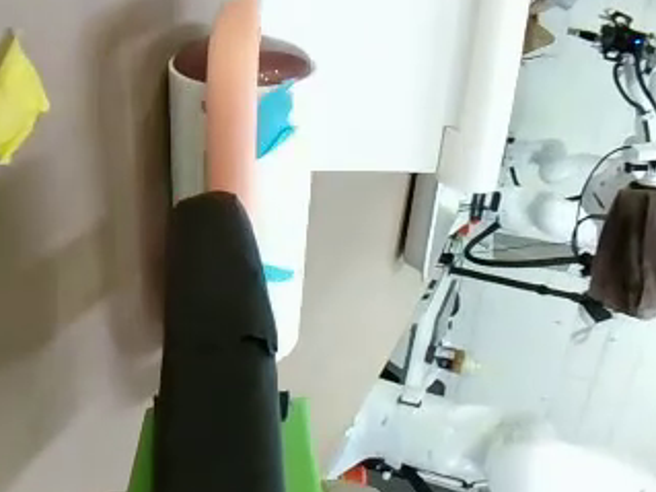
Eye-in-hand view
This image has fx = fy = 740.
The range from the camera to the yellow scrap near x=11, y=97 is 14.8 centimeters.
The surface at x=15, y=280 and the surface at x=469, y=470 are 97.6 centimeters apart.
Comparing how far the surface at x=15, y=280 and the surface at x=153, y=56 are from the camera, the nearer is the surface at x=15, y=280.
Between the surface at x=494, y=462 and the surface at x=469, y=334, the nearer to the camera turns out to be the surface at x=494, y=462.
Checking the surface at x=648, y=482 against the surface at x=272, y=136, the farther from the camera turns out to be the surface at x=648, y=482.
